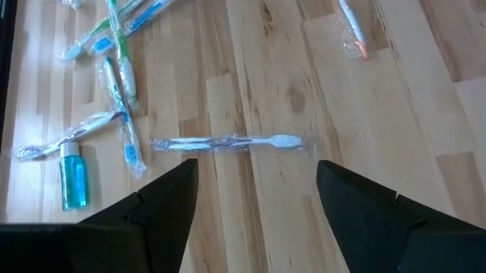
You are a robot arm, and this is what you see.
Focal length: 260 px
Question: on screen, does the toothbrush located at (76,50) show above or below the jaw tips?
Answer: In the frame, the toothbrush located at (76,50) is above the jaw tips.

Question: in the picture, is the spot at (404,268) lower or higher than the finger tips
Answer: In the picture, the spot at (404,268) appears lower than the finger tips.

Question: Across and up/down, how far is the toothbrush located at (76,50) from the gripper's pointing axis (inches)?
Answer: Move 10.3 inches left and 1.4 inches up.

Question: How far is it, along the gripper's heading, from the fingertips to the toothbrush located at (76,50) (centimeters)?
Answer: 32.7 centimeters.

